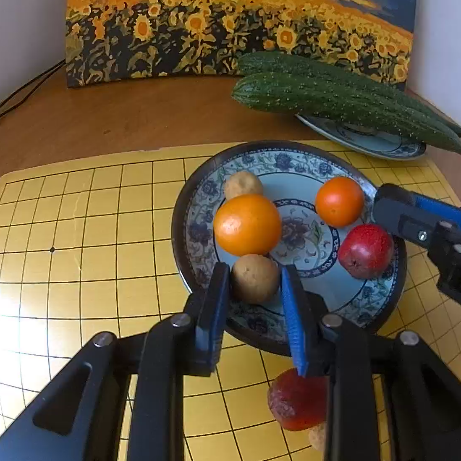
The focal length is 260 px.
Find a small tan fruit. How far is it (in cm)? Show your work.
Position in the image: (256, 278)
Edges: (256, 254), (256, 304)
Apparent span = 304 - 254 = 50 px
True span ≈ 2.4 cm
Distance = focal length * true span / apparent span = 260 * 2.4 / 50 = 12.5 cm
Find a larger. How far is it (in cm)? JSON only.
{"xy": [247, 225], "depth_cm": 12.5}
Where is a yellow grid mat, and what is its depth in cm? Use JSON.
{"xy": [74, 254], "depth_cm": 12.9}
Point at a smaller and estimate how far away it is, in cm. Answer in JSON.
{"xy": [340, 200], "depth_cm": 14.8}
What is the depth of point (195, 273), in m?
0.126
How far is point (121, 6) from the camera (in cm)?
20.3
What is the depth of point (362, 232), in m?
0.133
